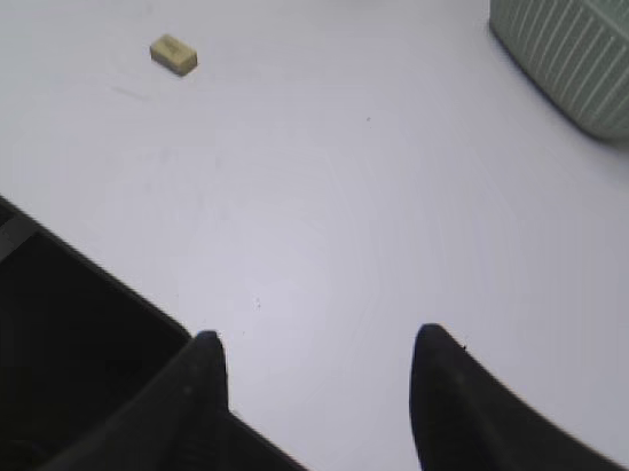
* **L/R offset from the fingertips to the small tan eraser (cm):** 11.4 to the left
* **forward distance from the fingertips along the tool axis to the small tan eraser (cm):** 37.8
